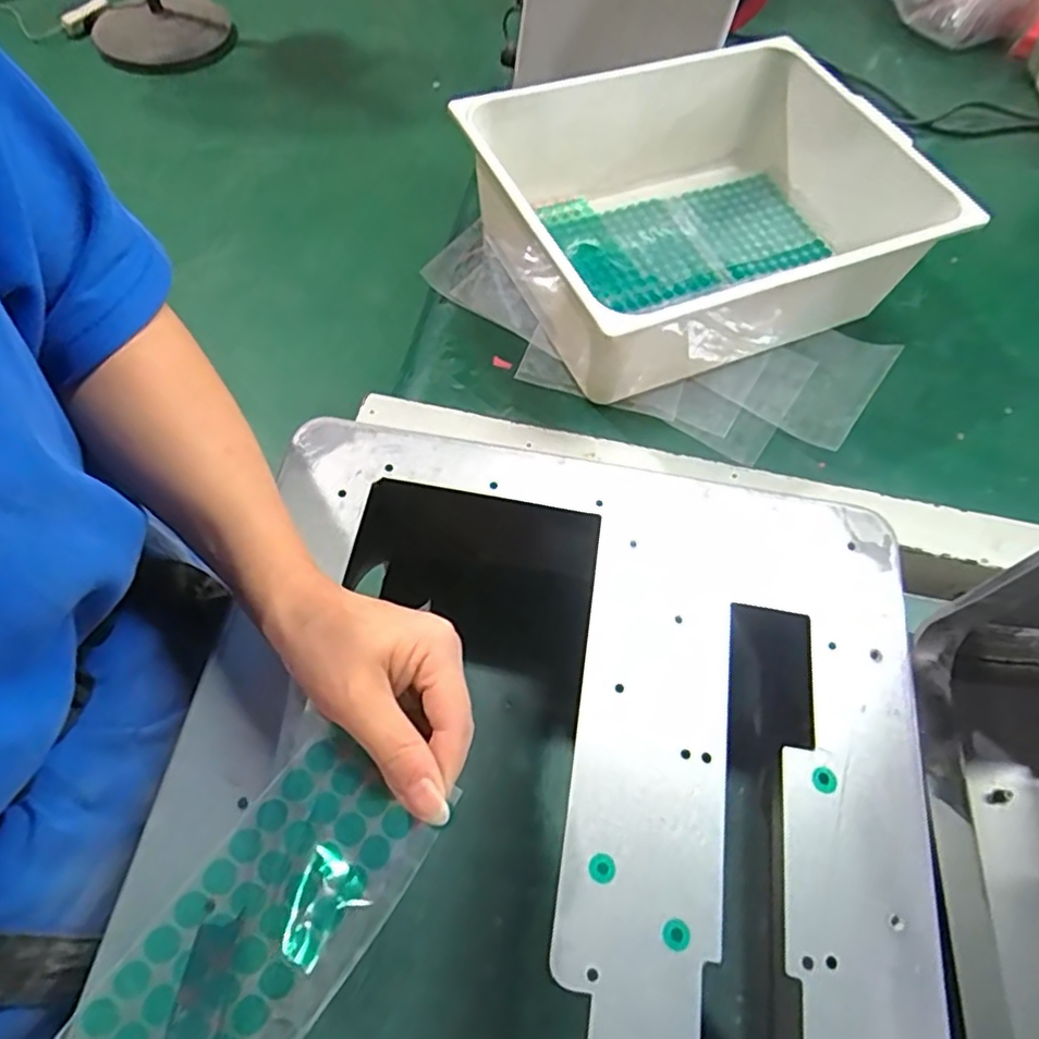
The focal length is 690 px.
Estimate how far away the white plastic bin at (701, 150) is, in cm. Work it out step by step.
Edges: (511, 278), (912, 142)
Physical size ≈ 37.8 cm
Size in pixels = √((912 - 511)² + (278 - 142)²) = 423 px
Depth = focal length × physical size / size in pixels = 690 × 37.8 / 423 = 61.7 cm
